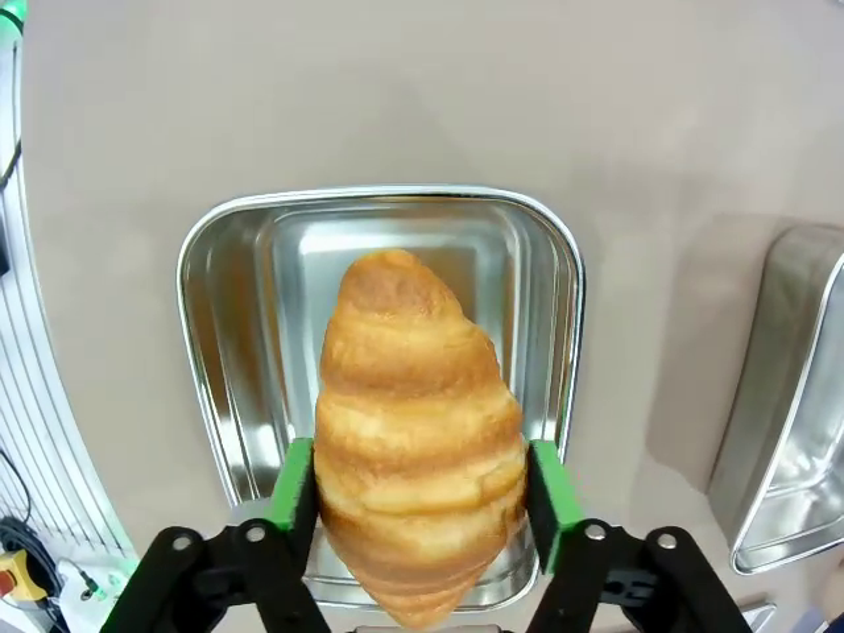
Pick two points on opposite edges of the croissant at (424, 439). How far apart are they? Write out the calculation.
Real size ≈ 5.4 cm
Endpoints: (314, 439), (522, 439)
Size in the image = 522 - 314 = 208 px
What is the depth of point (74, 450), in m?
0.422
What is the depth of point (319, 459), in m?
0.120
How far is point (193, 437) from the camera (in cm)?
23.2
